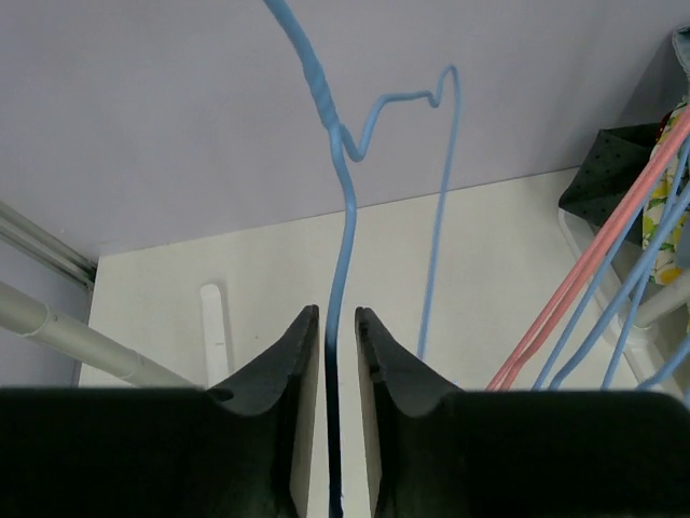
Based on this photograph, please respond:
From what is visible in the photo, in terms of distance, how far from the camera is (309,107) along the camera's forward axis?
1.580 ft

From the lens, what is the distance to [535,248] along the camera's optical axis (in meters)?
0.601

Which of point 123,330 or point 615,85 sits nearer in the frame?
point 615,85

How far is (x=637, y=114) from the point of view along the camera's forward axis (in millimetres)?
569

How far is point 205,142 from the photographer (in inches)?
19.88

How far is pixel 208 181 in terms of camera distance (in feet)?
1.859

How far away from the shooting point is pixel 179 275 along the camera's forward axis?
2.130 feet

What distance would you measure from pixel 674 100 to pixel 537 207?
214 millimetres

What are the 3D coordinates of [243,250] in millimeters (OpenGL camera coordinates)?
(-162, 19, -657)

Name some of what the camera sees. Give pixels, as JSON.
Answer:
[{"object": "blue hanger", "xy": [348, 207]}]

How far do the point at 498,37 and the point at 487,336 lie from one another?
0.353m

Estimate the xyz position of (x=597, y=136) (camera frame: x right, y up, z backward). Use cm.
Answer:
(32.6, 16.4, -54.0)

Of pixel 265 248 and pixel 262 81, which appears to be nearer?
pixel 262 81

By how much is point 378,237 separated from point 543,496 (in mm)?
613

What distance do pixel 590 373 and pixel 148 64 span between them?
0.606m

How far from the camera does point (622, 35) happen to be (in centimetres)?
45.4

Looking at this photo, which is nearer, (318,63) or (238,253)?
(318,63)

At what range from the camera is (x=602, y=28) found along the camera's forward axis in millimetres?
443
